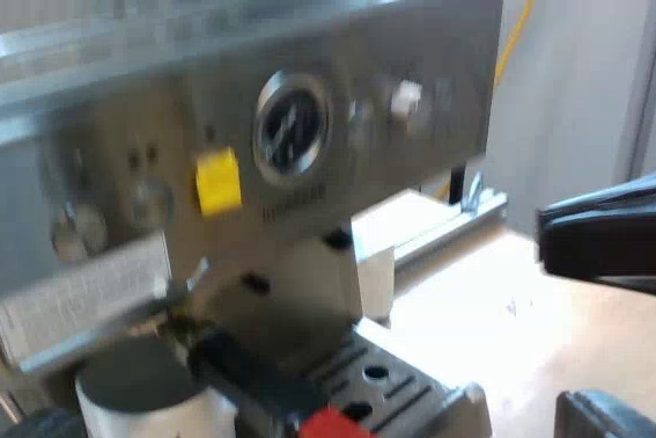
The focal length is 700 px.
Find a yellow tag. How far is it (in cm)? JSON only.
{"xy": [218, 182], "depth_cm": 27.7}
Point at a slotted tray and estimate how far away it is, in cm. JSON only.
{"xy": [433, 417], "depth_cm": 47.9}
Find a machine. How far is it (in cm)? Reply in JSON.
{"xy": [97, 209], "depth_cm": 24.6}
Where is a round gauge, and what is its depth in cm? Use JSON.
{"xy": [292, 125], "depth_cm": 29.8}
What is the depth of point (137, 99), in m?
0.24
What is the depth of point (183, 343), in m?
0.32
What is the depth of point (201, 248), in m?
0.29
